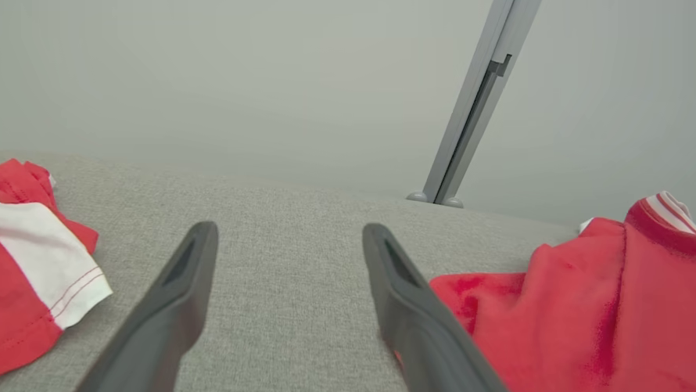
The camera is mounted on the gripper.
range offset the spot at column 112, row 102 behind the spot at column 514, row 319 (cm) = 41.9
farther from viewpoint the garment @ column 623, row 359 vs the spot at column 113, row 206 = spot at column 113, row 206
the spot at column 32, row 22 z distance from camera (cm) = 56.0
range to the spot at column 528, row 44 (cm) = 64.3
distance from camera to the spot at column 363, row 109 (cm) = 67.3
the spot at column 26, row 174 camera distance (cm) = 26.8
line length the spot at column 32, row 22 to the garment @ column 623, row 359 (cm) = 82.6
